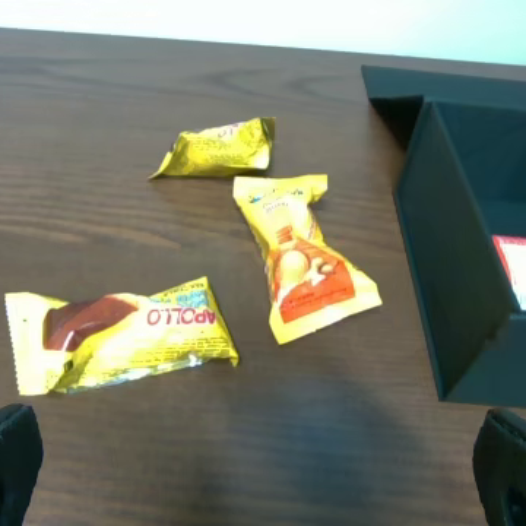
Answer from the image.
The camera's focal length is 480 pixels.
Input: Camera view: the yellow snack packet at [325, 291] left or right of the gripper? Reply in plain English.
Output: The yellow snack packet at [325, 291]? right.
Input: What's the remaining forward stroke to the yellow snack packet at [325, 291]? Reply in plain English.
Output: That'd be 16.9 cm.
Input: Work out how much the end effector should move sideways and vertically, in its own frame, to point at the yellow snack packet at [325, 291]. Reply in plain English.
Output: It's 4.1 cm to the right and 6.3 cm down.
